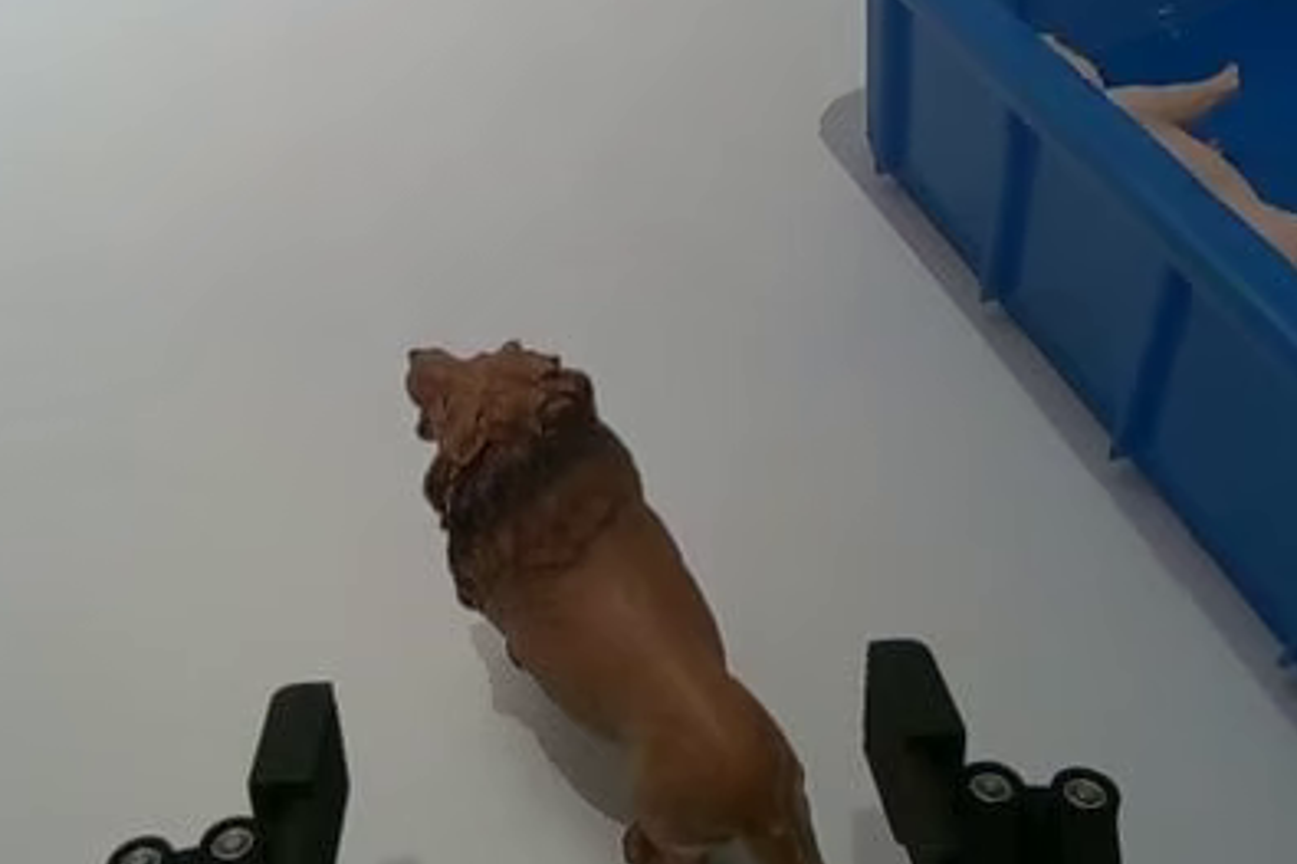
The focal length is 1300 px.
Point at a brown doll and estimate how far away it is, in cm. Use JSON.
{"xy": [559, 550], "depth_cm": 17.0}
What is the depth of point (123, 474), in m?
0.265
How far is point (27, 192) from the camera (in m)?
0.325
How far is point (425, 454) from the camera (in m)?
0.267
